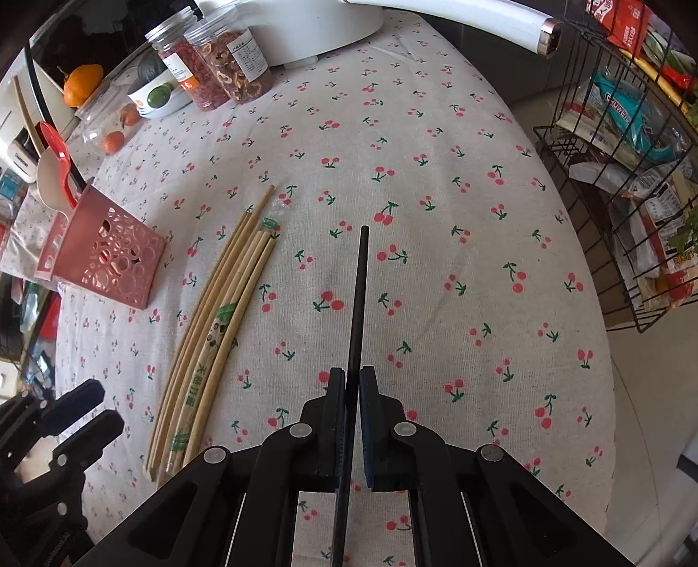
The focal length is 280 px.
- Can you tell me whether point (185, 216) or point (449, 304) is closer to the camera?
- point (449, 304)
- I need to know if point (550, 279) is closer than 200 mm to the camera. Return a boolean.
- true
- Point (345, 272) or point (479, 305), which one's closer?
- point (479, 305)
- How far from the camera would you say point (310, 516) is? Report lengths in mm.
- 117 mm
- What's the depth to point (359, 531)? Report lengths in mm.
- 108 mm
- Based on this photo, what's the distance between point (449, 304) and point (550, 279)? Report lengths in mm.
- 65 mm
